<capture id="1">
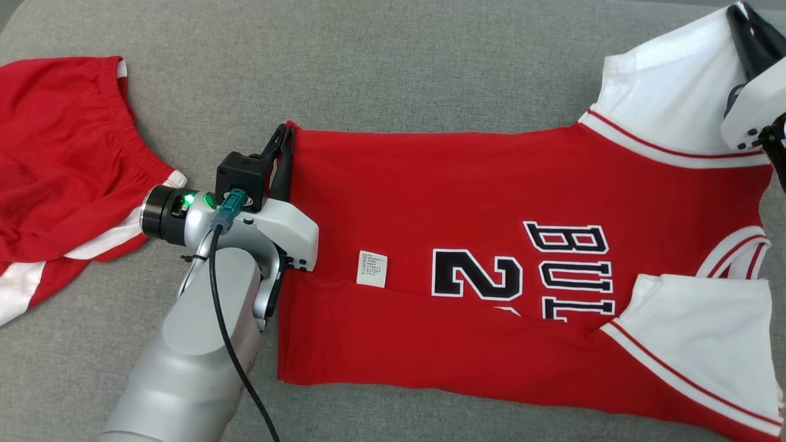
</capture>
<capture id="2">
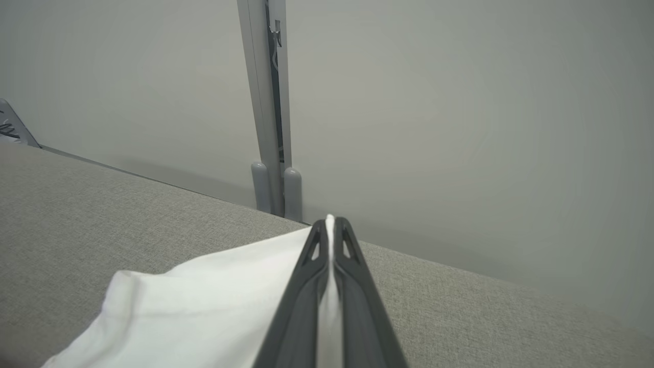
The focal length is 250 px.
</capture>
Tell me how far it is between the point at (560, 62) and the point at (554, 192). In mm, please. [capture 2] 171
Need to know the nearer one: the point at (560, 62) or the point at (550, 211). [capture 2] point at (560, 62)
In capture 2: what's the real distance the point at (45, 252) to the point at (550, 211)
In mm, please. 586
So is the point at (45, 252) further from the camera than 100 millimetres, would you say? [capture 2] yes
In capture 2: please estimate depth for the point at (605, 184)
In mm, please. 306
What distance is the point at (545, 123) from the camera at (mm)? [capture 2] 295
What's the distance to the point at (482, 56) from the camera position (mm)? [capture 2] 282
